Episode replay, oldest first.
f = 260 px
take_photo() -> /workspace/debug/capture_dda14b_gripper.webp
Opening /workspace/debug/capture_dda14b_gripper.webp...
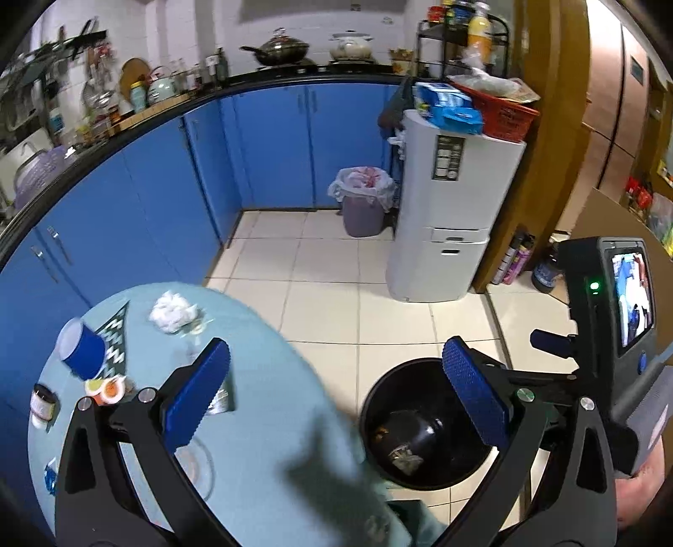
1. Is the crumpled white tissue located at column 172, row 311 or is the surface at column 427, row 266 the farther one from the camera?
the surface at column 427, row 266
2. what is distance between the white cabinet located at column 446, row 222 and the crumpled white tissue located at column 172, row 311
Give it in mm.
approx. 766 millimeters
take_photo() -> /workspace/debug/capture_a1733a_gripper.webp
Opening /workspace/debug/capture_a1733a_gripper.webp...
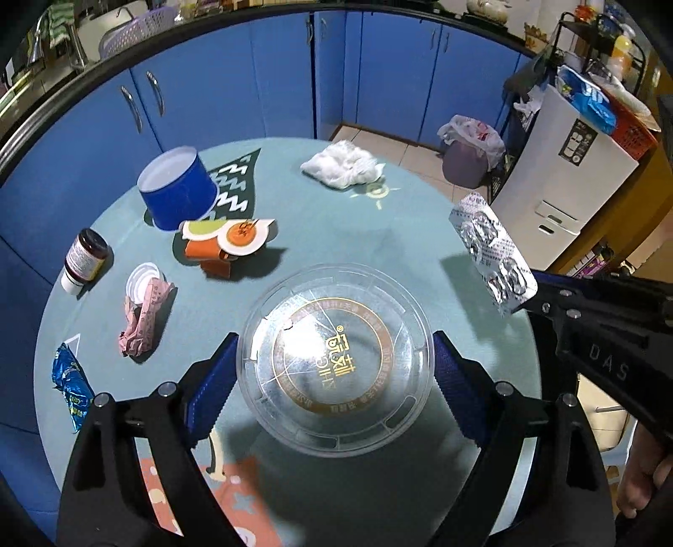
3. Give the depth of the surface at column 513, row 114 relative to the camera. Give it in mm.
approx. 831 millimeters
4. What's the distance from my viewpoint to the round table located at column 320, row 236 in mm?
approx. 219 millimeters
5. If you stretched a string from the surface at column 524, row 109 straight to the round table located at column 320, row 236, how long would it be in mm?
approx. 1057 millimeters
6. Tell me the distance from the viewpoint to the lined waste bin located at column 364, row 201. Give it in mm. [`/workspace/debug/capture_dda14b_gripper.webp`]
approx. 1179 millimeters
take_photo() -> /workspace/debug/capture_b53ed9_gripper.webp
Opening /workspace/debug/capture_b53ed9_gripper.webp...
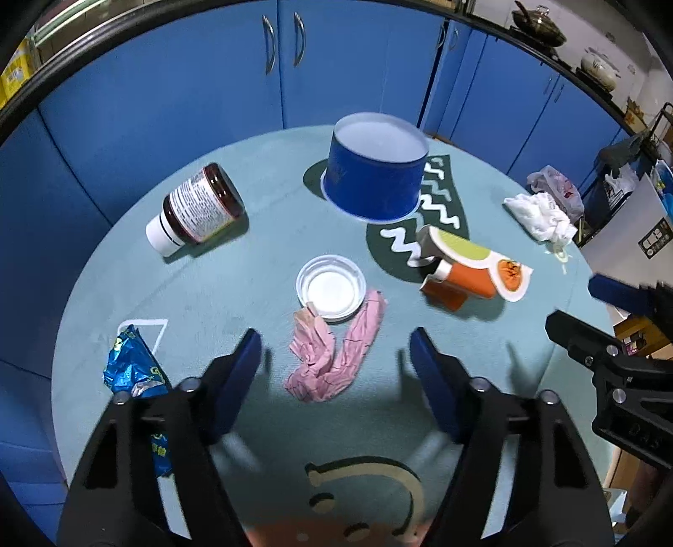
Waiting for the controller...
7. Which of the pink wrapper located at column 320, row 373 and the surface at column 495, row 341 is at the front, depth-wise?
the pink wrapper located at column 320, row 373
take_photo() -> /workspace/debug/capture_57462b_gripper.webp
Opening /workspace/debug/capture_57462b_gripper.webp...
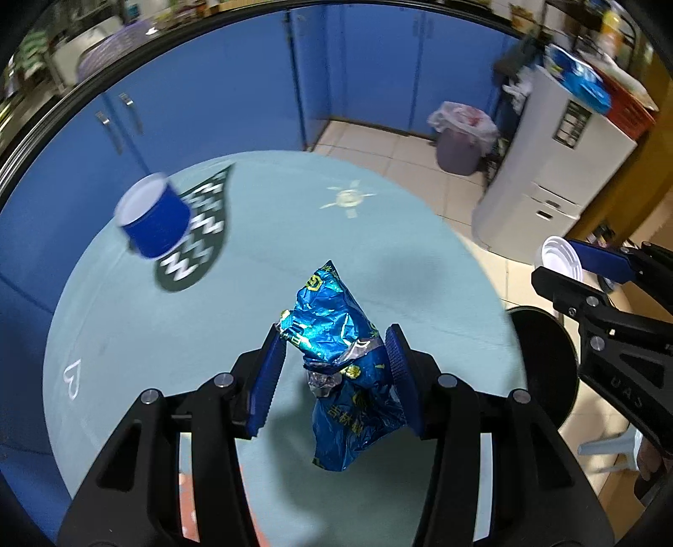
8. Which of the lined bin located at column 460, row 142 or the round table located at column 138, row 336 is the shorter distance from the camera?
the round table
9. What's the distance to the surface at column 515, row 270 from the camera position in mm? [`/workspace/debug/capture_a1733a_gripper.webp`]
approx. 117 millimeters
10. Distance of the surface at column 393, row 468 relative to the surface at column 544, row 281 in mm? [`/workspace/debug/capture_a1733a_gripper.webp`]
approx. 144 millimeters
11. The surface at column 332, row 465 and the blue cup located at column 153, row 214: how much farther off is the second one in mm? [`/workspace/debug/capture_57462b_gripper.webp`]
approx. 101 millimeters
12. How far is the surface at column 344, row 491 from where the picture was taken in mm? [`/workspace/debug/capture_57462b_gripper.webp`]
approx. 124 millimeters
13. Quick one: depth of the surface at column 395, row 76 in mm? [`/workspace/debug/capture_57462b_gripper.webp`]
approx. 991 millimeters
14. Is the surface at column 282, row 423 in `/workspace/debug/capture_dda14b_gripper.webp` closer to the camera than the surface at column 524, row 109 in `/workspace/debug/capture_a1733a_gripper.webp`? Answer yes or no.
yes
